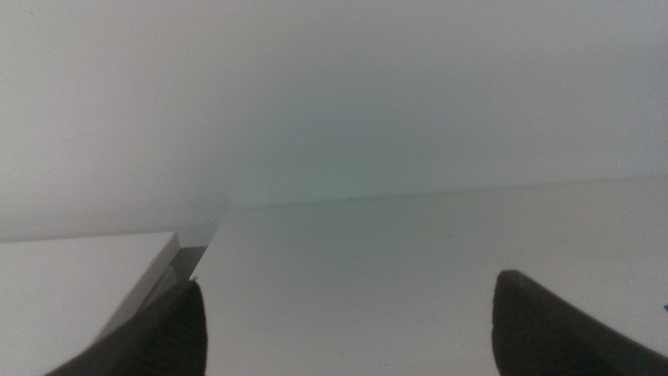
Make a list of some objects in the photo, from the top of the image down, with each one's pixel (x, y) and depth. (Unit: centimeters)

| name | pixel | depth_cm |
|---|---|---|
| white table | [400, 286] | 46.5 |
| white table | [57, 298] | 50.8 |

